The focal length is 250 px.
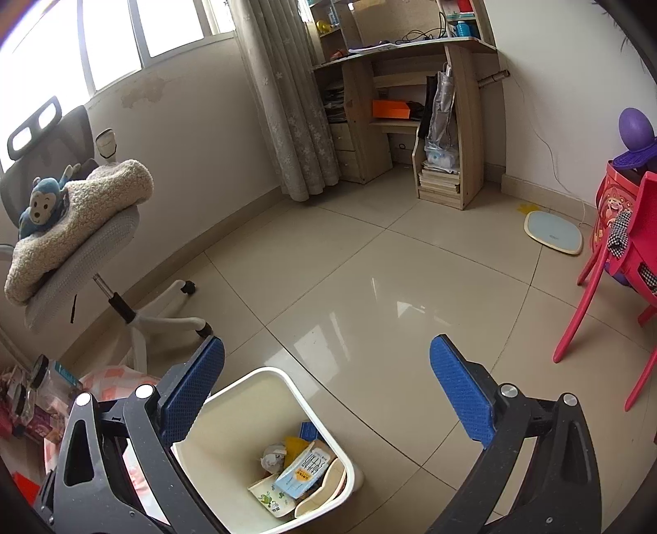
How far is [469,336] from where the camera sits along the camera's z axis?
1.830ft

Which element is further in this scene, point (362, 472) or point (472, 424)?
point (362, 472)

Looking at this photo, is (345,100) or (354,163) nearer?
(345,100)

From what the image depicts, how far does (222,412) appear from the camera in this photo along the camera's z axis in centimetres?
32.1

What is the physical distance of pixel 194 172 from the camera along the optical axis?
1.093 meters

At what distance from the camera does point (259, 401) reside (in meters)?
0.346

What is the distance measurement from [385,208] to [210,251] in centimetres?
90.6

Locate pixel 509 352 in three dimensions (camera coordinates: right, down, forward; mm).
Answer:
(444, 206, 481)

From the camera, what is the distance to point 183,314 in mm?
904

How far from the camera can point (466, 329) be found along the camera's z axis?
0.574 m

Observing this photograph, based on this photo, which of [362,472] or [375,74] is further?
[375,74]

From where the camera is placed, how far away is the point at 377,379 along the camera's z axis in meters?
0.553

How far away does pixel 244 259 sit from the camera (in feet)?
3.549

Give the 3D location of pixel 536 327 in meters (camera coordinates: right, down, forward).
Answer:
(0.553, 0.157, 0.493)

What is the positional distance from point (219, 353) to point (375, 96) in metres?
1.488

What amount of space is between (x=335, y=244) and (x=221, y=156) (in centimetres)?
78.1

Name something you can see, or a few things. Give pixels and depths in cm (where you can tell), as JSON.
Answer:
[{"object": "wooden desk", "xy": [411, 115], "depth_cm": 104.4}, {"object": "red chair", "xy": [616, 263]}, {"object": "carton", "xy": [306, 468], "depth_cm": 33.4}]

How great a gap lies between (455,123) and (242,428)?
108.0cm
